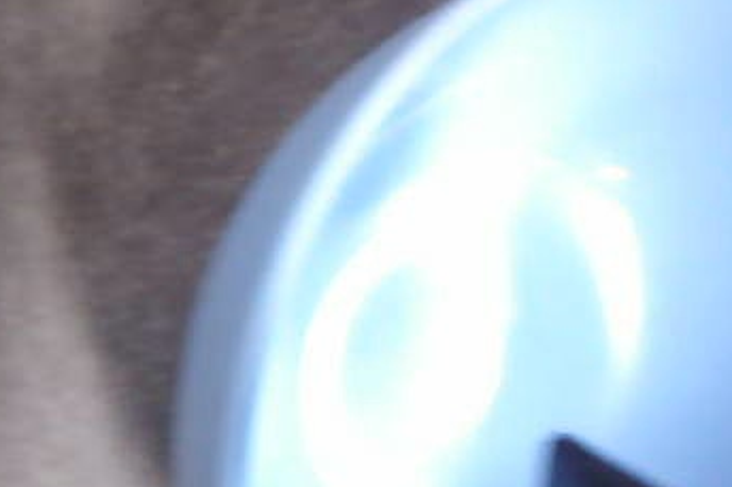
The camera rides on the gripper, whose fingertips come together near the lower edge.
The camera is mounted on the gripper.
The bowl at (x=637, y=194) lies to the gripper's right.
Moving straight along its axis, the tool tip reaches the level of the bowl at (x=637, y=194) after 0.058 meters.
